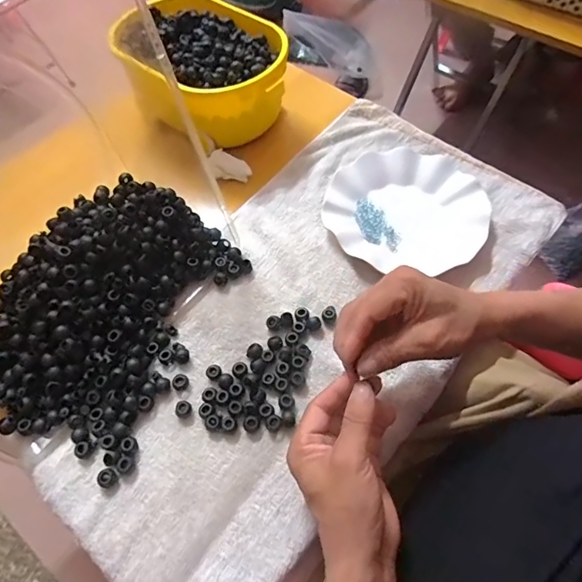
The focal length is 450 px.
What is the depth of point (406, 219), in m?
0.520
